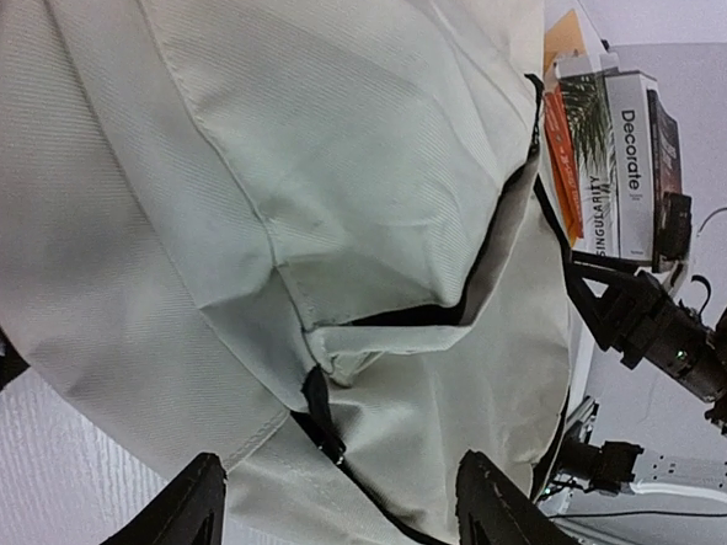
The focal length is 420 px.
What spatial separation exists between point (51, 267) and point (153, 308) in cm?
4.0

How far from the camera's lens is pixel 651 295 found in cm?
28.3

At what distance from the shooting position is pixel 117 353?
0.13 m

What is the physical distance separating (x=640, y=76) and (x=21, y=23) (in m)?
0.50

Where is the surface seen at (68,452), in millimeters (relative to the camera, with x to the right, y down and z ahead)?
(-116, 73, 127)

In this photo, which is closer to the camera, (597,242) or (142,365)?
(142,365)

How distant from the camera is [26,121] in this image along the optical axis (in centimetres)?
10.3

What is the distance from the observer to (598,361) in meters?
0.76

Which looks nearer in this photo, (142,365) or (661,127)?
(142,365)

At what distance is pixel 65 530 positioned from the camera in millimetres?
124

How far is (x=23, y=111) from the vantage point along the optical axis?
101mm

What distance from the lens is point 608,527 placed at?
698 millimetres

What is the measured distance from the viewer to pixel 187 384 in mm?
143

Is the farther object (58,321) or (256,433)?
(256,433)

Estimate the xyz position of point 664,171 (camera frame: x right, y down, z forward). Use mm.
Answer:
(365, -117, 406)

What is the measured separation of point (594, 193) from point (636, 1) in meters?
0.47

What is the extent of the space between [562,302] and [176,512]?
0.996ft

